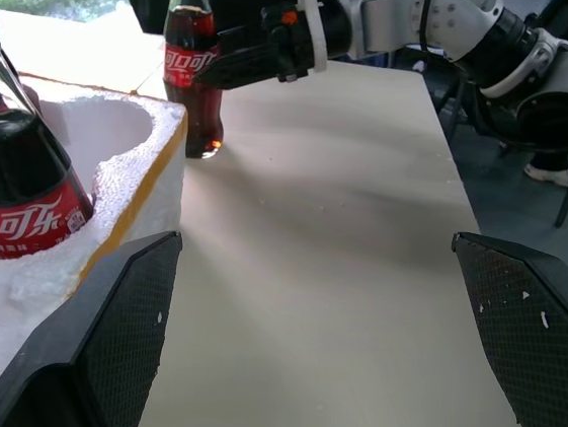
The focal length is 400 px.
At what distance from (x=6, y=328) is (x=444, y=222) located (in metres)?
0.33

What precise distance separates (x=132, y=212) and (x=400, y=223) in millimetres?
233

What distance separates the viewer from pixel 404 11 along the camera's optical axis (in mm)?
337

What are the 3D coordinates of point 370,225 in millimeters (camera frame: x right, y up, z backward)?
(73, -10, -340)

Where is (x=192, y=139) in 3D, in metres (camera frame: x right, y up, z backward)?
(-0.084, 0.068, -0.368)

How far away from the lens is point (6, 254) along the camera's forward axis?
0.547 ft

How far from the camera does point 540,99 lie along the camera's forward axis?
347mm

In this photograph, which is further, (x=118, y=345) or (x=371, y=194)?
(x=371, y=194)

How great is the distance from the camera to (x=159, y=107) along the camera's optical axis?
0.25 metres

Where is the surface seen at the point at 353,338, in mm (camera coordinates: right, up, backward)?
(44, -80, -254)

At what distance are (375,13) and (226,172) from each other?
0.19 m

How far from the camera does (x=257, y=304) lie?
0.869ft

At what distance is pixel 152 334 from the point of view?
8.1cm

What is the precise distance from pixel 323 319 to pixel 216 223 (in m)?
0.12

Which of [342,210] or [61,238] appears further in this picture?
[342,210]

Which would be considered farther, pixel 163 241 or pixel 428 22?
pixel 428 22

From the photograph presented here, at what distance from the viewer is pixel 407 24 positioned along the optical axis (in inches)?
13.50

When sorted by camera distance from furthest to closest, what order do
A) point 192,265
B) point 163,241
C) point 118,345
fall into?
point 192,265, point 163,241, point 118,345

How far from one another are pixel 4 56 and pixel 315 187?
0.860 ft

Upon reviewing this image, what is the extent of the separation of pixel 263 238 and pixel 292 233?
0.02m

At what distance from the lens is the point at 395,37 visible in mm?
347

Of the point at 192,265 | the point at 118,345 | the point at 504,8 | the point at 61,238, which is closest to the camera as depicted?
the point at 118,345

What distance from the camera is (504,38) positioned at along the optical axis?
33.3 centimetres
